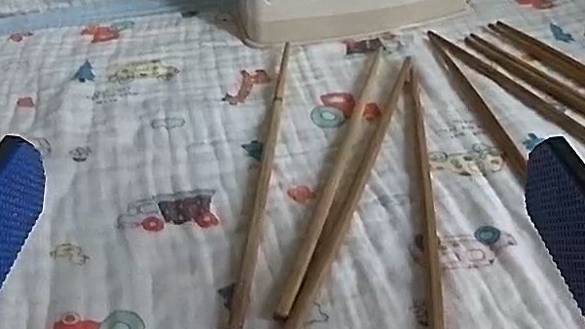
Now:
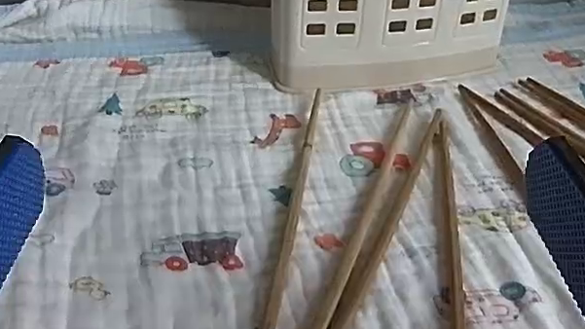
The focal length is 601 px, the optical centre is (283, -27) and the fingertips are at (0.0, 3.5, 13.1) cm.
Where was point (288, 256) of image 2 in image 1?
[262, 210]
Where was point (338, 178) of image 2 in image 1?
[309, 130]
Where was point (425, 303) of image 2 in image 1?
[400, 250]
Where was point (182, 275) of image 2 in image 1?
[159, 235]
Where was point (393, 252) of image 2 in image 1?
[366, 201]
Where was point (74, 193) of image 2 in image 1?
[51, 161]
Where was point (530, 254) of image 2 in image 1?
[504, 198]
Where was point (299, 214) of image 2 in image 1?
[271, 168]
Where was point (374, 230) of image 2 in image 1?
[346, 180]
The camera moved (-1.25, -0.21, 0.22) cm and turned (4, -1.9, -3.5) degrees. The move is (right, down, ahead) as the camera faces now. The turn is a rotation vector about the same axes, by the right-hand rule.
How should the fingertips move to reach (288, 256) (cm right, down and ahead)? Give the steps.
In image 1: (262, 210)
Lens distortion: too large to triangulate
Depth ≈ 29.2 cm
Right of the camera ≈ 0.3 cm
Down from the camera ≈ 14.9 cm
From the fingertips = (right, down, depth) - fingertips = (0.3, 14.9, 29.2) - (0.0, 3.5, 13.1) = (0.3, 11.4, 16.1) cm
Would the fingertips close on that exact spot? no
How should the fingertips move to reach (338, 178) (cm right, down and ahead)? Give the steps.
In image 1: (309, 130)
Lens distortion: too large to triangulate
Depth ≈ 35.6 cm
Right of the camera ≈ 3.4 cm
Down from the camera ≈ 12.7 cm
From the fingertips = (right, down, depth) - fingertips = (3.4, 12.7, 35.6) - (0.0, 3.5, 13.1) = (3.4, 9.2, 22.5) cm
Would the fingertips close on that exact spot? no
